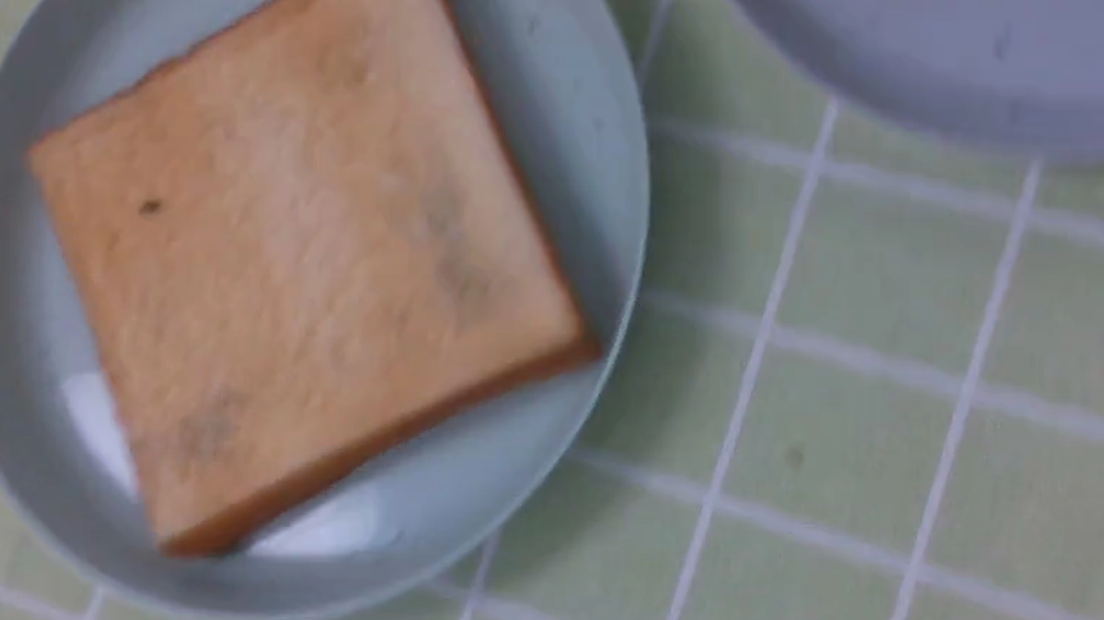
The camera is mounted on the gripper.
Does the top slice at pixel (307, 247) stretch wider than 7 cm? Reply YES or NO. YES
